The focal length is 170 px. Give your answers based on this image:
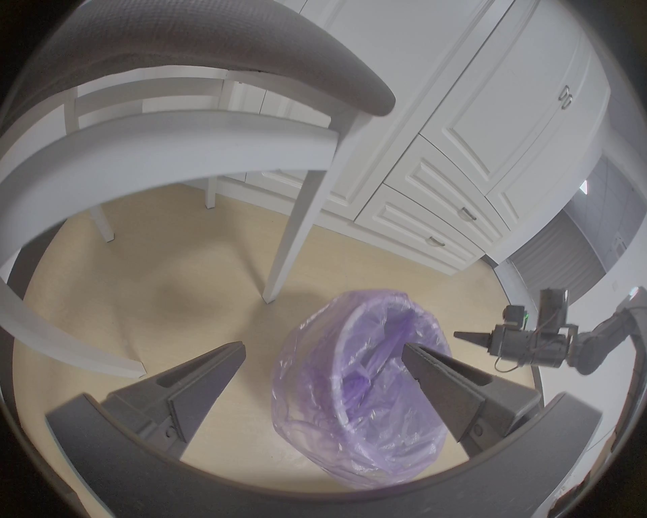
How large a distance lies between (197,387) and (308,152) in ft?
0.543

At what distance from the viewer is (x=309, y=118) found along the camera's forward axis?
368mm

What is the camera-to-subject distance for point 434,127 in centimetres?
35.3

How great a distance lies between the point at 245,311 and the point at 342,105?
1.354ft

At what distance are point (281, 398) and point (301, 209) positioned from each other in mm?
220

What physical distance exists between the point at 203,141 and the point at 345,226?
629 millimetres

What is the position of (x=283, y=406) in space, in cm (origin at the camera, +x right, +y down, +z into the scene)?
(-4.2, 15.7, 14.9)

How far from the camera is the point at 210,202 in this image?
48.2 cm

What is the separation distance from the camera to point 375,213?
600mm

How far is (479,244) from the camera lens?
0.700 metres

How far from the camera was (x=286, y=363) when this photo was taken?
0.190m

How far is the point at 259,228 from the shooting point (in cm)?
54.3

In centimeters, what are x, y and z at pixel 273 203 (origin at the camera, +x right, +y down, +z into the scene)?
(-17.6, -19.9, 58.9)

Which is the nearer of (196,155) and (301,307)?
(196,155)

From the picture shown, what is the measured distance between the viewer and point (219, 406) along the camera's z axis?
24.0cm

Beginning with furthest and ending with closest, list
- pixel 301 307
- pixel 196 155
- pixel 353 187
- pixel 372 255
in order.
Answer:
pixel 372 255 > pixel 353 187 > pixel 301 307 > pixel 196 155

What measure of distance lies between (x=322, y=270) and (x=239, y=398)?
1.334 ft

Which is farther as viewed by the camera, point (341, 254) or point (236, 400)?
point (341, 254)

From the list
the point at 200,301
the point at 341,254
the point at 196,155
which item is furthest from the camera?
the point at 341,254

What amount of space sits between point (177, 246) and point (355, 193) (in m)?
0.549

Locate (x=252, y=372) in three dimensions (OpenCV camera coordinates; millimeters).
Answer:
(-145, 234, 307)

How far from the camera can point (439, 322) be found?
648 millimetres

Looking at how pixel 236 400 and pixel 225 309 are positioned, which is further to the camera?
pixel 225 309
